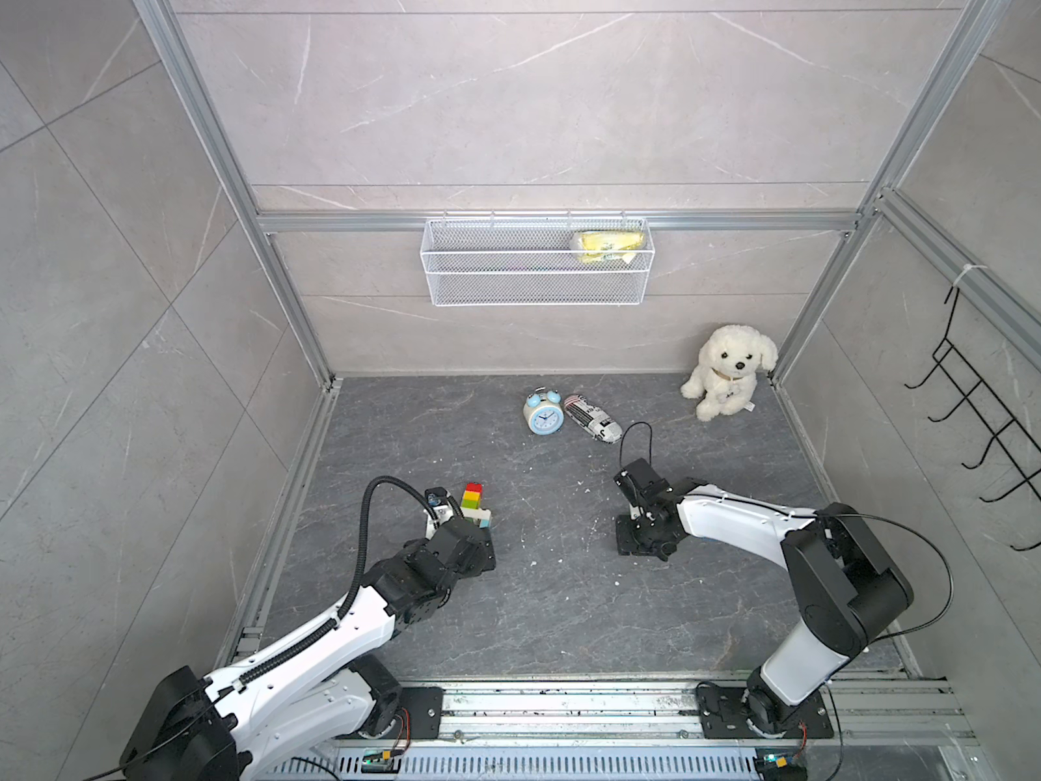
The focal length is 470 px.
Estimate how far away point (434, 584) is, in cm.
61.3
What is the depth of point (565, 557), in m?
0.92
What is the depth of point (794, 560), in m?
0.48
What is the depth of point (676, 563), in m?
0.92
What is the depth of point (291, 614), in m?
0.86
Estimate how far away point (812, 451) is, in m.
1.14
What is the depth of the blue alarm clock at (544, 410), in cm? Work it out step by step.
Actual size: about 11.7 cm
Opposite edges: (544, 385), (544, 435)
Size in the image = 435 - 385 = 50 px
Depth = focal length * actual size / size in the image = 470 * 11.7 / 50 = 110.0 cm
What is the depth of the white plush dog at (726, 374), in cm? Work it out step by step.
Actual size: about 23.7 cm
Opposite edges: (699, 419), (754, 328)
Size in the image = sqrt((754 - 699)^2 + (419 - 328)^2) = 106 px
Depth = focal length * actual size / size in the image = 470 * 23.7 / 106 = 105.1 cm
